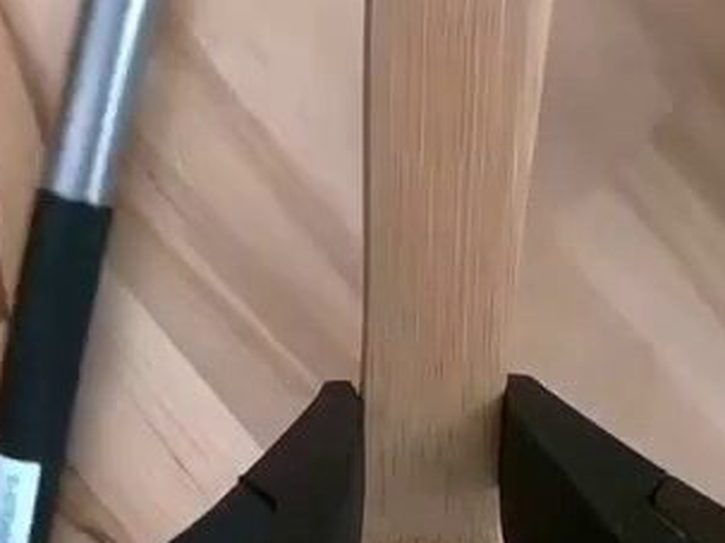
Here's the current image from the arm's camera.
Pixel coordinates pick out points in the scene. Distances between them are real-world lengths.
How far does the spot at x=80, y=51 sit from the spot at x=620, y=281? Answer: In the real scene, the spot at x=620, y=281 and the spot at x=80, y=51 are separated by 13.6 cm, point to point.
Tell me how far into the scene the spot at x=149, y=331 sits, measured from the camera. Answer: The estimated depth of the spot at x=149, y=331 from the camera is 19.8 cm.
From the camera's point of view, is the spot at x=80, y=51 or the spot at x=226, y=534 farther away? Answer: Looking at the spot at x=226, y=534 and the spot at x=80, y=51, the one further back is the spot at x=80, y=51.
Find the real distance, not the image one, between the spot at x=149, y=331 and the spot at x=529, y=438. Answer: From the spot at x=149, y=331 to the spot at x=529, y=438 it is 13.5 cm.
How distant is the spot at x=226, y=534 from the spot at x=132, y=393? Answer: A straight line from the spot at x=132, y=393 to the spot at x=226, y=534 would be 14.5 cm long.
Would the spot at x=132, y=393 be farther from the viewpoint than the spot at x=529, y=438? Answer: Yes.
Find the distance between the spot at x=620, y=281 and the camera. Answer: The photo places the spot at x=620, y=281 at a depth of 17.7 cm.
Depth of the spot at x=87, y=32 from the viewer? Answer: The spot at x=87, y=32 has a depth from the camera of 18.0 cm.
